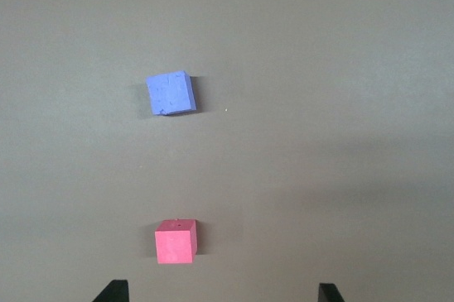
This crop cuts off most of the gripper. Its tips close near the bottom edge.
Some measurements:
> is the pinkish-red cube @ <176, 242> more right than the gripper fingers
No
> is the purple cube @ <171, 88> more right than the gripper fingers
No
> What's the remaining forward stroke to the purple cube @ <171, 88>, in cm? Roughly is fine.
35 cm more.
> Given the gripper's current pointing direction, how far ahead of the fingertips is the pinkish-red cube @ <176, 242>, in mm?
Around 371 mm forward.
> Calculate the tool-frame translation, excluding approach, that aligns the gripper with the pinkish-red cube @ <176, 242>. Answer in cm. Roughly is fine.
Move the gripper 10 cm left and 8 cm down.
